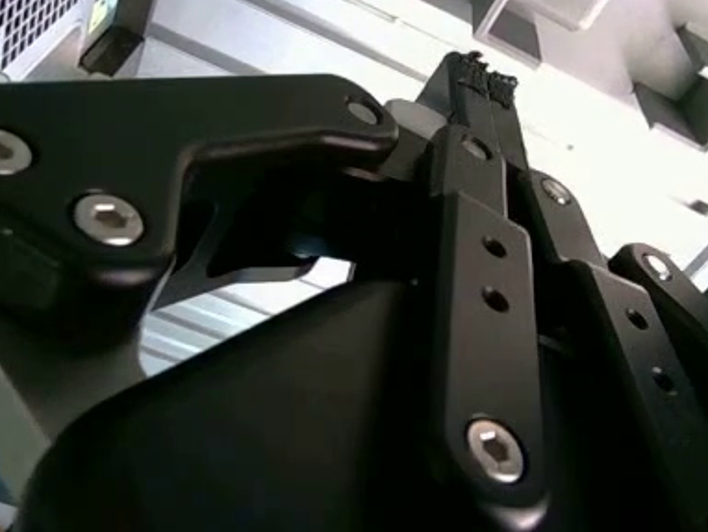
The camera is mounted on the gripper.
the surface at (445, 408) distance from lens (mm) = 71
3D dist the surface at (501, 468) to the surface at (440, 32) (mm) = 312
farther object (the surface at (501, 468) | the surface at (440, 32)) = surface at (440, 32)
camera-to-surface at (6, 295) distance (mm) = 75
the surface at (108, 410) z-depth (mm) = 65
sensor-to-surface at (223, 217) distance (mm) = 105
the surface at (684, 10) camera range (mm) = 322
